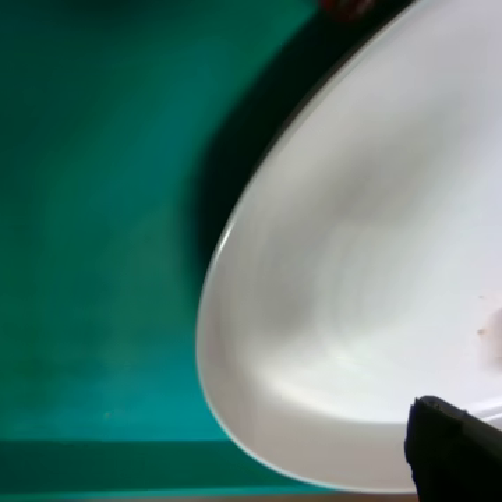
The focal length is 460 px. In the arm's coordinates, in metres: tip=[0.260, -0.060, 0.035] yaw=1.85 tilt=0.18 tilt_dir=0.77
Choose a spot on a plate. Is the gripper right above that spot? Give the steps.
Plate: pixel (438, 200)
Going straight down, the gripper lands at: (178, 289)
Offset right in the picture ≈ 0.066 m
Offset up in the picture ≈ 0.028 m
Picture right, in the arm's axes = (cos(yaw), sin(yaw)) = (cos(1.85), sin(1.85)) = (-0.276, 0.961)
Picture up, in the arm's axes = (-sin(yaw), cos(yaw)) = (-0.961, -0.276)
Move = offset right × picture right + offset up × picture up = 0.066 × (-0.276, 0.961) + 0.028 × (-0.961, -0.276) = (-0.045, 0.056) m
Target = tip + move = (0.260, -0.060) + (-0.045, 0.056) = (0.215, -0.004) m
Distance to move = √((-0.045)² + 0.056²) = 0.072 m
Lined up (within 0.02 m)? 0.072 ≥ 0.02, so no
